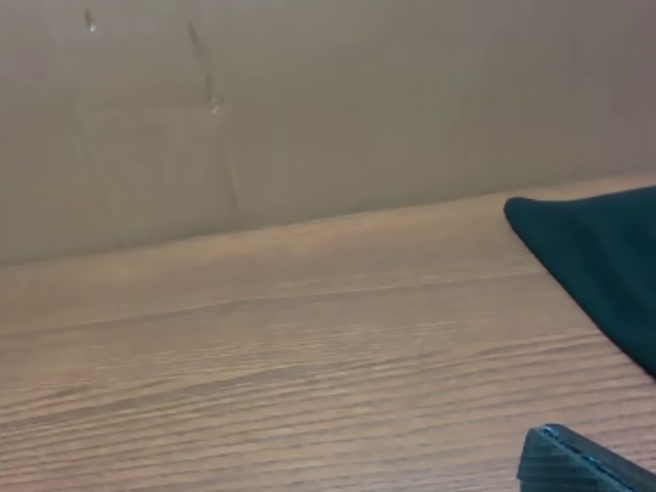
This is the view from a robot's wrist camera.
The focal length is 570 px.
[request] Estimate the true distance between the surface at [370, 37] and the surface at [522, 391]. Report lengths in millimetres. Return JSON.
[reply] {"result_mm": 372}
[request] If I drew a straight line from the surface at [51, 60] to the surface at [77, 323], how long would it be in millimetres? Return JSON.
[reply] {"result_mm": 277}
[request] Find the distance between the surface at [44, 136] and the camera. Report lengths in millimetres. Return JSON.
[reply] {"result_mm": 590}
[request] 1000 mm: is the surface at [267, 302] farther than that from the camera? Return JSON.
[reply] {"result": false}
[request] the depth at the surface at [478, 276] in millimetres? Return JSON.
[reply] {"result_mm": 489}
